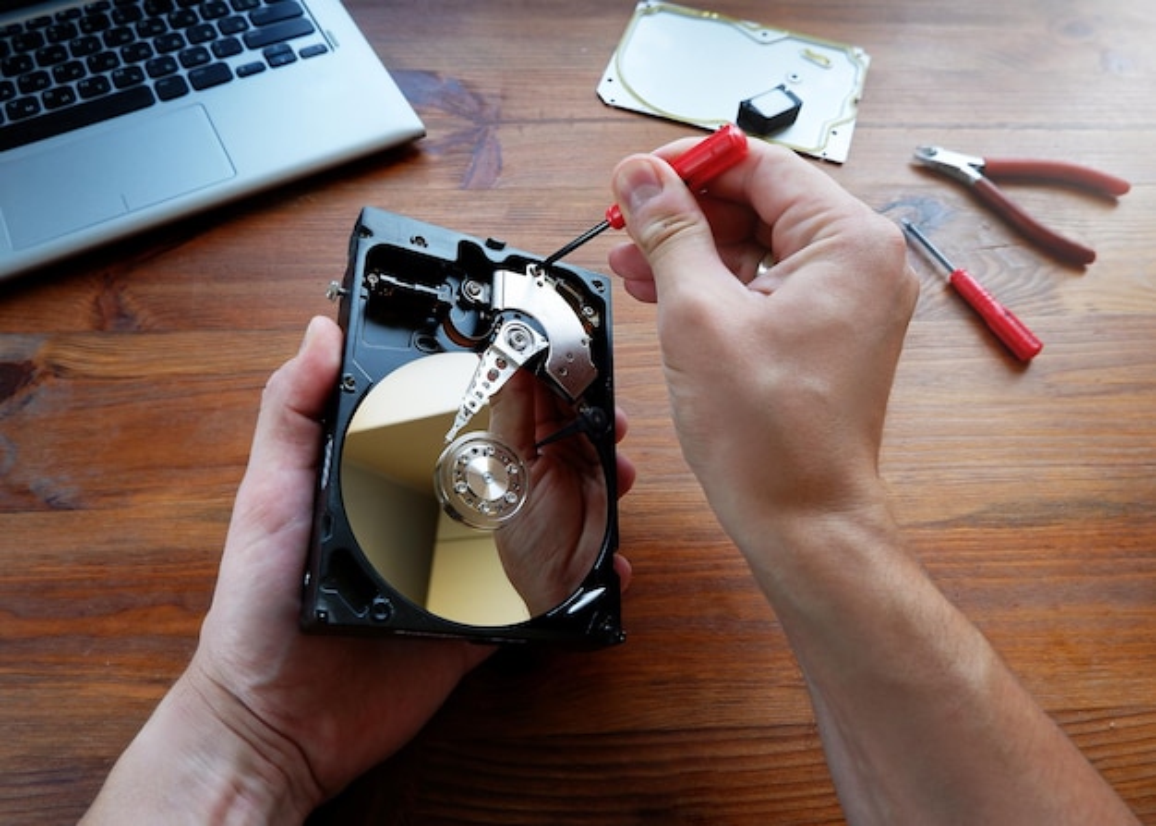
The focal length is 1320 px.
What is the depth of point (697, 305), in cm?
41.6
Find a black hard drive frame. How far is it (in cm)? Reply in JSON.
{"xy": [401, 344], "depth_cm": 47.4}
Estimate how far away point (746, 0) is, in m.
0.652
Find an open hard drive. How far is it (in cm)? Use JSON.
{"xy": [468, 446], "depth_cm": 48.6}
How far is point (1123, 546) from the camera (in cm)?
51.1
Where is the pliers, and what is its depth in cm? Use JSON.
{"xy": [1025, 172], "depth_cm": 59.9}
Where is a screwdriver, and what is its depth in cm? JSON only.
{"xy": [686, 169], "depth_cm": 46.5}
